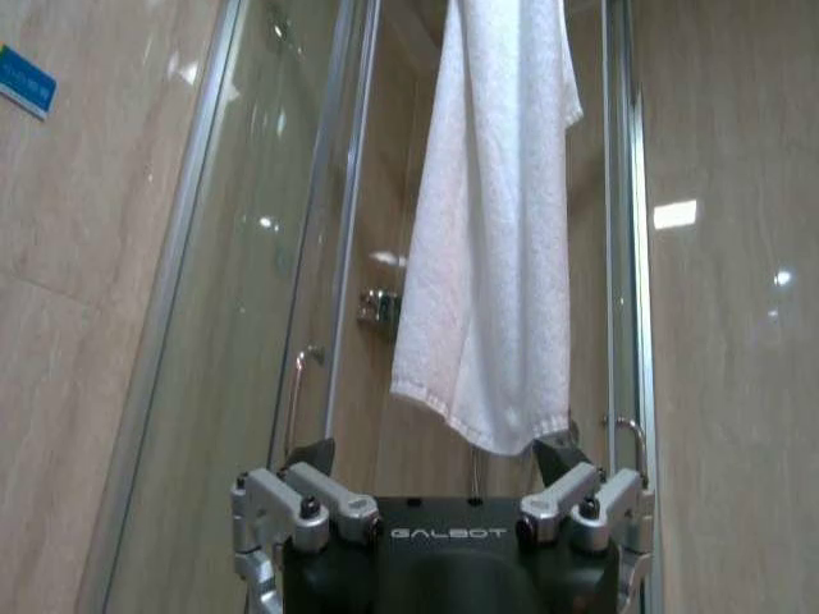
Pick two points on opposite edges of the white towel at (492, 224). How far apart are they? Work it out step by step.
True size ≈ 19.9 cm
Edges: (414, 221), (566, 228)
Apparent size = sqrt((566 - 414)^2 + (228 - 221)^2) = 152 px
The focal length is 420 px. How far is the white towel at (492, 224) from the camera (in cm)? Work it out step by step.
Depth = focal length * true size / apparent size = 420 * 19.9 / 152 = 55.0 cm
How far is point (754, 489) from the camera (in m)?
0.964
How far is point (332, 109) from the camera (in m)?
0.755
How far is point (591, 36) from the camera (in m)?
1.420
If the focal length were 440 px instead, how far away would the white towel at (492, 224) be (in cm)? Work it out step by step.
Depth = focal length * true size / apparent size = 440 * 19.9 / 152 = 57.6 cm
